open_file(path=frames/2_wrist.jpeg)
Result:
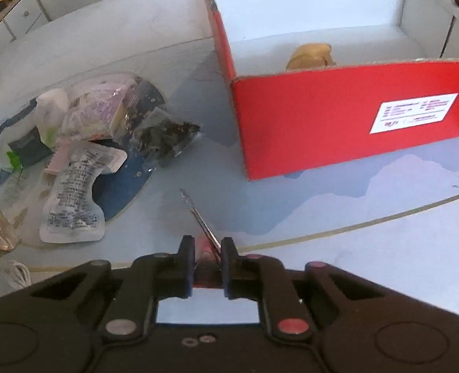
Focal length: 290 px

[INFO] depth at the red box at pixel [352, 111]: 16.6 cm
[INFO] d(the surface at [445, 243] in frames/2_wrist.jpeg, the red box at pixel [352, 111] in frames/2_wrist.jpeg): 13.6 cm
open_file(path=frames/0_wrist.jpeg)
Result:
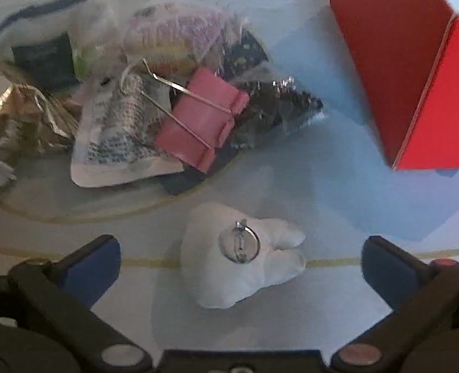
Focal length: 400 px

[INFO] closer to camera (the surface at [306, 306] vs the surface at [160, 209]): the surface at [306, 306]
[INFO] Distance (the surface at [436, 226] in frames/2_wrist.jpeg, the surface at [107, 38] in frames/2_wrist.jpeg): 48.4 cm
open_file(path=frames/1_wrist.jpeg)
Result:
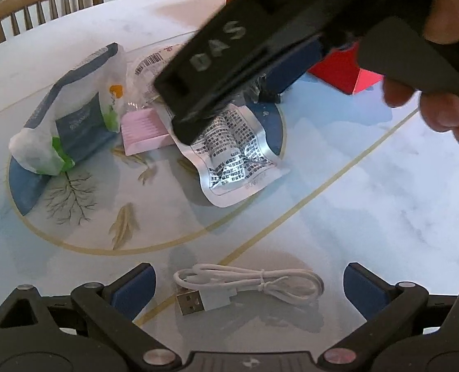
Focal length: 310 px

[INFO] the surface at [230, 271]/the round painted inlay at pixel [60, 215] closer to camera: the surface at [230, 271]
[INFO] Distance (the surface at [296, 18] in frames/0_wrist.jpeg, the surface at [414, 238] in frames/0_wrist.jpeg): 21.2 cm
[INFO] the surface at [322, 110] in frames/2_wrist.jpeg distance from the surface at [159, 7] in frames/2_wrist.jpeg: 38.2 cm
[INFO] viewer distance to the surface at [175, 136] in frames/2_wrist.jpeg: 23.4 cm
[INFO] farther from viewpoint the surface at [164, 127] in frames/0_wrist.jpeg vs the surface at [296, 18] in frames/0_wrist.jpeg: the surface at [296, 18] in frames/0_wrist.jpeg
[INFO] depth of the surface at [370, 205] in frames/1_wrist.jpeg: 19.3 cm
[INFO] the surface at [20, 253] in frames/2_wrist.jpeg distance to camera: 23.3 cm
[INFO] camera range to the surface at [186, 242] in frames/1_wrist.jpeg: 17.3 cm
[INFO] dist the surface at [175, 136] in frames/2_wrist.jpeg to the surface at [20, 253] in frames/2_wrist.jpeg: 19.7 cm
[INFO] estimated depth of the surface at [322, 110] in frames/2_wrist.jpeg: 16.3 cm
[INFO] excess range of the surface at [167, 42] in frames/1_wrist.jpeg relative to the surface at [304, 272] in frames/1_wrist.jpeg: 19.3 cm
